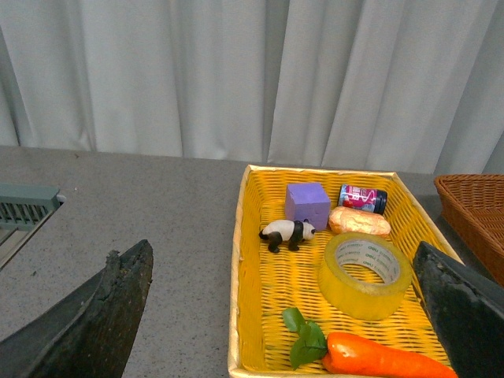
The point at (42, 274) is 0.0 centimeters above the tabletop.
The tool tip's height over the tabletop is 27.8 centimeters.
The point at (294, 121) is 10.5 centimeters above the tabletop.
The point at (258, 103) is 13.6 centimeters above the tabletop.
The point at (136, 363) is 0.0 centimeters above the tabletop.
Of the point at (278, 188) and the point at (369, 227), the point at (369, 227) is higher.
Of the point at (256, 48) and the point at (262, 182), the point at (262, 182) is lower.
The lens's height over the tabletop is 35.1 centimeters.
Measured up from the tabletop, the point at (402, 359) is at 3.6 centimeters.
